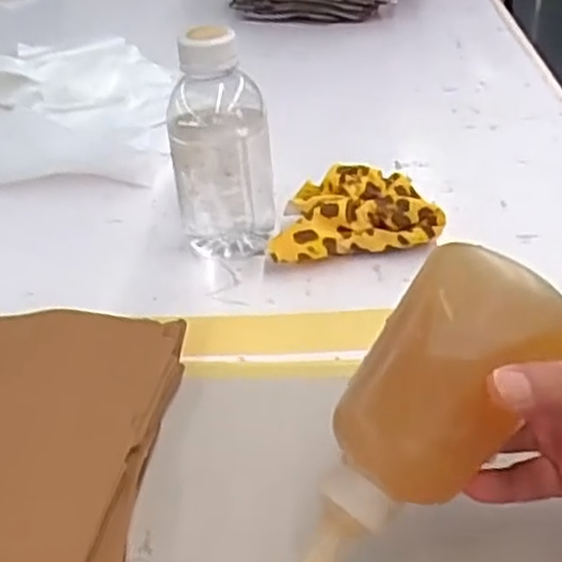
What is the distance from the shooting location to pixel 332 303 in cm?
50.4

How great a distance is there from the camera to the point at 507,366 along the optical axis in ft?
0.931

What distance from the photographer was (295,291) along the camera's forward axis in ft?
1.701

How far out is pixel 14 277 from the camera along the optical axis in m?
0.545

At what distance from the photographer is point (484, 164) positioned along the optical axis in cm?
64.7

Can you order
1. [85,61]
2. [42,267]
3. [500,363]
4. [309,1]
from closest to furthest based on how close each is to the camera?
[500,363], [42,267], [85,61], [309,1]

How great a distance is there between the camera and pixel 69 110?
79.0cm

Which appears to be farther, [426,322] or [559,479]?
[559,479]

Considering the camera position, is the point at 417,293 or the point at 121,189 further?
the point at 121,189

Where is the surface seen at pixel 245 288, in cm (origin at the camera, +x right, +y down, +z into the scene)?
(-2.5, 0.5, 52.9)

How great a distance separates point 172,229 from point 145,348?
6.53 inches

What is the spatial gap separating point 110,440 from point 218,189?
19.3cm

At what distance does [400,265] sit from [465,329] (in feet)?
0.811

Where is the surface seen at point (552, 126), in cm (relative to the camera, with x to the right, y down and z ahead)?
(24.8, -14.2, 70.5)

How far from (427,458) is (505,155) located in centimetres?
43.1

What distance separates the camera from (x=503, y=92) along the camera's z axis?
77.4 centimetres

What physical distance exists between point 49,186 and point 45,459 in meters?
0.331

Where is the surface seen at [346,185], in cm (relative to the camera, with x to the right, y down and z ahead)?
(4.7, -6.9, 55.4)

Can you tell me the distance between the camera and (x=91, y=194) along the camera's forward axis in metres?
0.651

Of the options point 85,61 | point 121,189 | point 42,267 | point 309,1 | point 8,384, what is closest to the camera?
point 8,384

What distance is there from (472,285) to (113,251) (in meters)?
0.348

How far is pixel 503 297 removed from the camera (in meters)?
0.292

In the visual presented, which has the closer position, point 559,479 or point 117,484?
point 559,479
